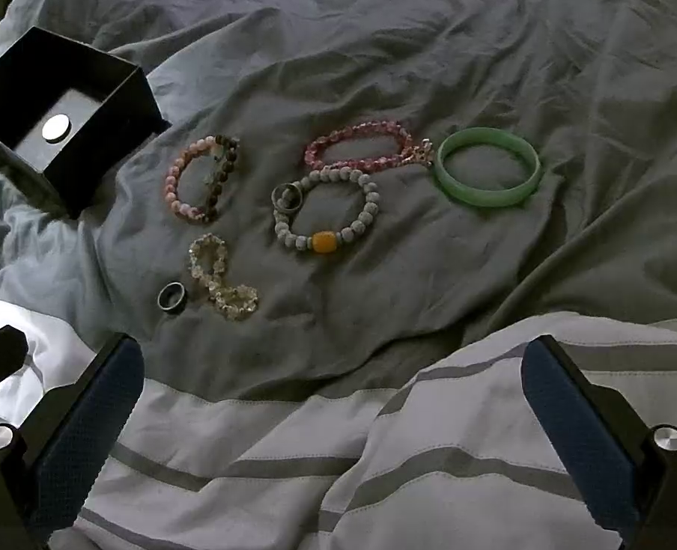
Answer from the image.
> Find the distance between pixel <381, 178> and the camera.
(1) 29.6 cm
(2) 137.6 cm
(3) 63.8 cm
(1) 29.6 cm
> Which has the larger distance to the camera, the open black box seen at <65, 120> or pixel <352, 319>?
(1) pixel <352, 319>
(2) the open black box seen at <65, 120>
(2) the open black box seen at <65, 120>
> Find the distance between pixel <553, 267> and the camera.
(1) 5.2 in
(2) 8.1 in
(2) 8.1 in
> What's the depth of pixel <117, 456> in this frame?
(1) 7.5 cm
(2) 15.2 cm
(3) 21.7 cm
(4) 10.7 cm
(3) 21.7 cm
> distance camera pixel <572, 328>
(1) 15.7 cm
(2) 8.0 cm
(1) 15.7 cm
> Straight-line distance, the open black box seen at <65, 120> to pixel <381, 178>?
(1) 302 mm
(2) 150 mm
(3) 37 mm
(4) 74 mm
(1) 302 mm
